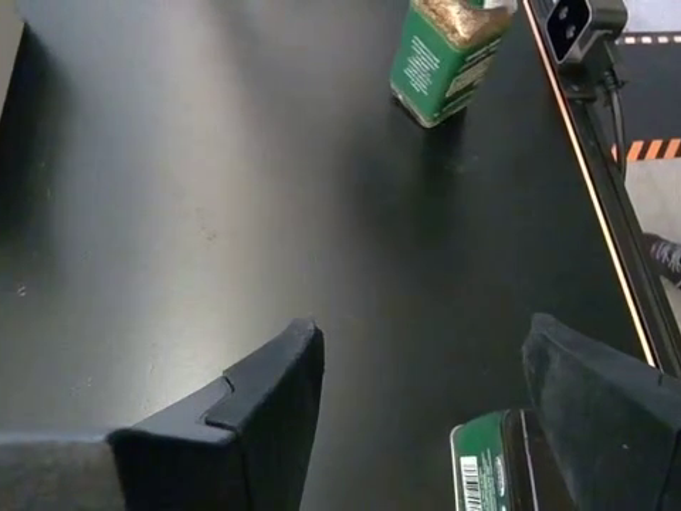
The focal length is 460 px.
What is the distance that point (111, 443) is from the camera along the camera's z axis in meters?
0.036

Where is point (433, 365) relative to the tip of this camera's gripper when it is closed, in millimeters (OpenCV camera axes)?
(30, 38, 131)

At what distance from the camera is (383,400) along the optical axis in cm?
23.2

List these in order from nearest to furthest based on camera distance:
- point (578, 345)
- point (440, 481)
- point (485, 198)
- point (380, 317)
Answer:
point (578, 345)
point (440, 481)
point (380, 317)
point (485, 198)

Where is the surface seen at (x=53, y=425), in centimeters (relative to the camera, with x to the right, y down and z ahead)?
(-13.5, 8.0, 22.6)

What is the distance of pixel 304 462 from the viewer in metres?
0.087

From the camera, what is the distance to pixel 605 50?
28.8 centimetres

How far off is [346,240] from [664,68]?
1.489 m

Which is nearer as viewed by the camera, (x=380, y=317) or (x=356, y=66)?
(x=380, y=317)

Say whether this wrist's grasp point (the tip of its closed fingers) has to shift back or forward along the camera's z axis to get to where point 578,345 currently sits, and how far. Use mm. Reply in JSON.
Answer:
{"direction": "back", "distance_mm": 26}

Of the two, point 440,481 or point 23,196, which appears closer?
point 440,481

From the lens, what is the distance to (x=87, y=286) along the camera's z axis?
0.254m

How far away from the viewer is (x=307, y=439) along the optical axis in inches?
3.46

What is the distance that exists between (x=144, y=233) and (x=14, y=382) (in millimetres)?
94

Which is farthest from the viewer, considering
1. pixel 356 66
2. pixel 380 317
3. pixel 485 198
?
pixel 356 66

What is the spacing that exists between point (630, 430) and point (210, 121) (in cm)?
29.0

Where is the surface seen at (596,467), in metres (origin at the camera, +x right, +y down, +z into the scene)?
(0.043, 0.035, 0.072)

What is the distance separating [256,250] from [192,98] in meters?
0.119

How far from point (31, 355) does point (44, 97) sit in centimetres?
16.7

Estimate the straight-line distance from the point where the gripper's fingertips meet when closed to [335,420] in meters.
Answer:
0.136

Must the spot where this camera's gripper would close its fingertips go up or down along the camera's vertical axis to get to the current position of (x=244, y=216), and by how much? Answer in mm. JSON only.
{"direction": "up", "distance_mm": 43}

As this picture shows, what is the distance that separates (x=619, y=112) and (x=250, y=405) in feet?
1.098

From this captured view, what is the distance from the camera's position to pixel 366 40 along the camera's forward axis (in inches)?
13.16

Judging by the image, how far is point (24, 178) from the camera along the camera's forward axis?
28.1cm

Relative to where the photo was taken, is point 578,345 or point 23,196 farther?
point 23,196

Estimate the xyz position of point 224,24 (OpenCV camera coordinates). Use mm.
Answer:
(-82, -165, 336)

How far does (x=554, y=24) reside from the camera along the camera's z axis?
318mm
